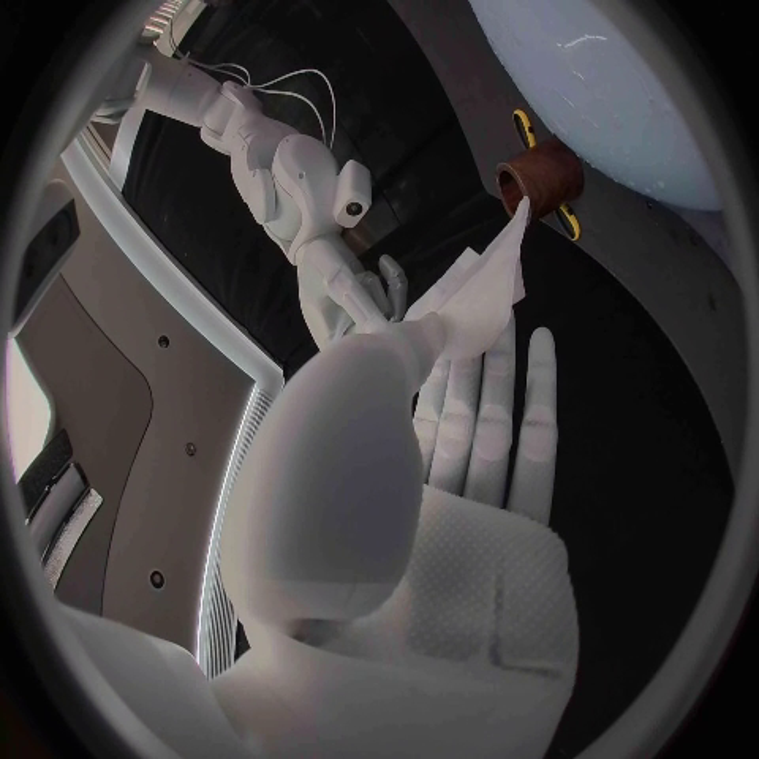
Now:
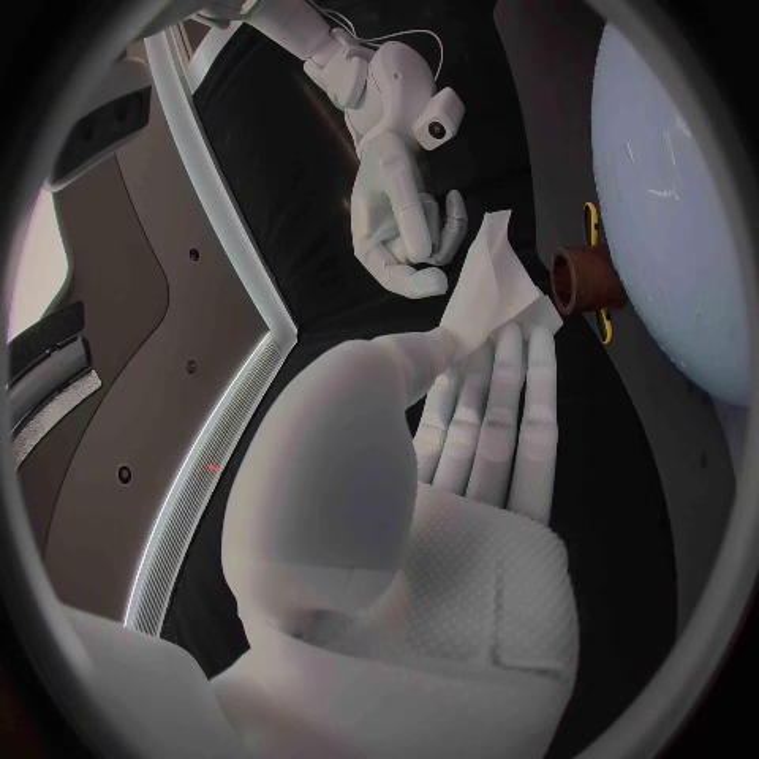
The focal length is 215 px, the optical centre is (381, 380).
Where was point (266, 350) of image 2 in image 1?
[258, 402]
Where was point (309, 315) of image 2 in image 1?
[289, 351]
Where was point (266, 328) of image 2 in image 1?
[251, 380]
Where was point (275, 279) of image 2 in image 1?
[248, 330]
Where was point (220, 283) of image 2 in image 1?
[196, 358]
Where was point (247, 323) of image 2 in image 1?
[232, 384]
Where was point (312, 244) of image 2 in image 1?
[272, 282]
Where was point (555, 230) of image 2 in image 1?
[494, 156]
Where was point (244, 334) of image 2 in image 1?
[232, 396]
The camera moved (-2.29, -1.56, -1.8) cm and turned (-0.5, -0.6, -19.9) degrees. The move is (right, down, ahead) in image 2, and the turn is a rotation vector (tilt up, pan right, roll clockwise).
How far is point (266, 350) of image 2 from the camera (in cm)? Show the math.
Same point in image 1: (258, 402)
Lens distortion: too large to triangulate
Depth by eye: about 131.3 cm
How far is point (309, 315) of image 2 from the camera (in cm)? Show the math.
Same point in image 1: (289, 351)
Lens distortion: too large to triangulate
Depth by eye: about 145.9 cm
